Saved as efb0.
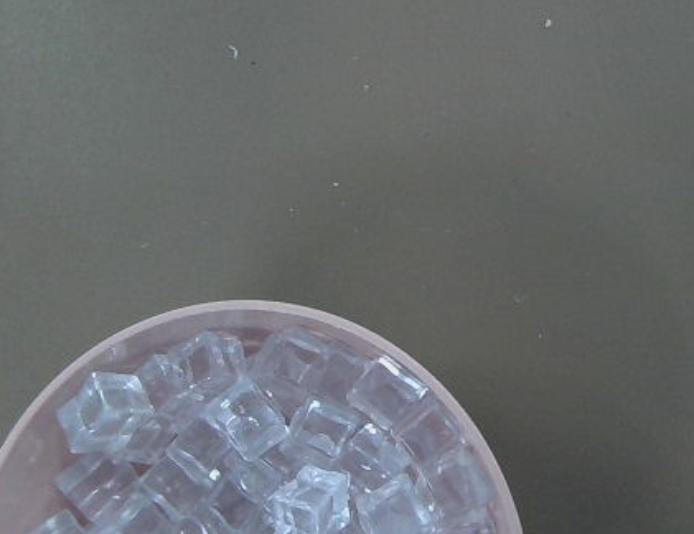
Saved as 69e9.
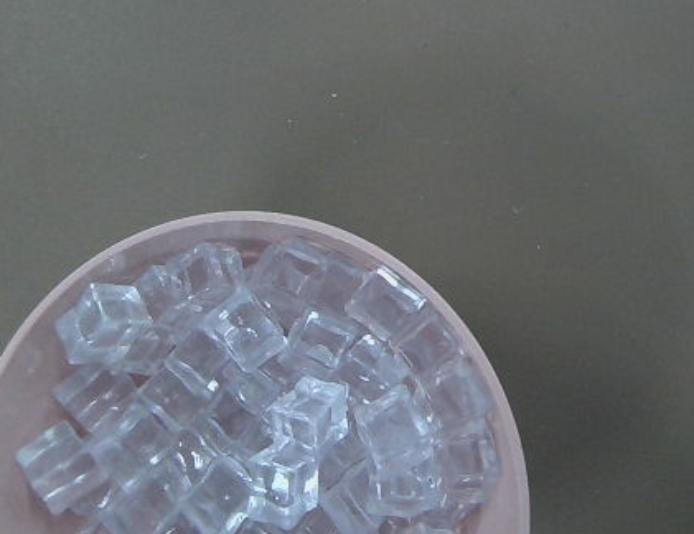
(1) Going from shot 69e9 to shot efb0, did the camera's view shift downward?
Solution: no
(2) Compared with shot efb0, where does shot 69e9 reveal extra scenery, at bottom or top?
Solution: bottom
